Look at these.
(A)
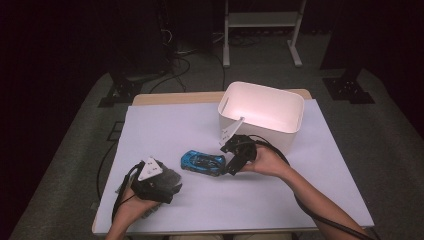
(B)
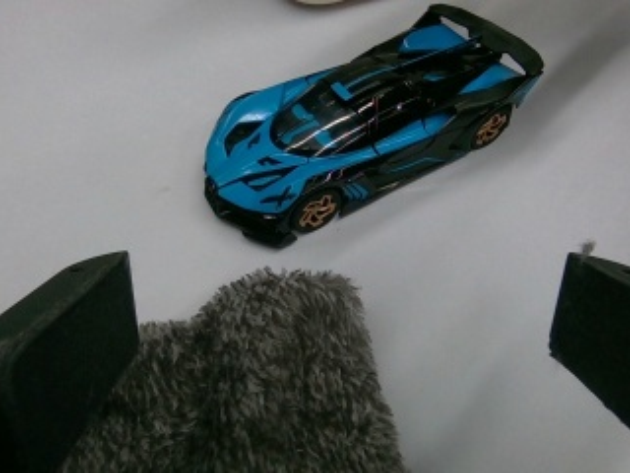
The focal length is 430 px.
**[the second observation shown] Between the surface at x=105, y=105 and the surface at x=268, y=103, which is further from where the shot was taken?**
the surface at x=105, y=105

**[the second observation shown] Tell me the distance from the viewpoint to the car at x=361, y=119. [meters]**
~0.175 m

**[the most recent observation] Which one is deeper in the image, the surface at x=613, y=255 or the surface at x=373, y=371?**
the surface at x=613, y=255

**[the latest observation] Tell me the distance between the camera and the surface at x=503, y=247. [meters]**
~0.169 m

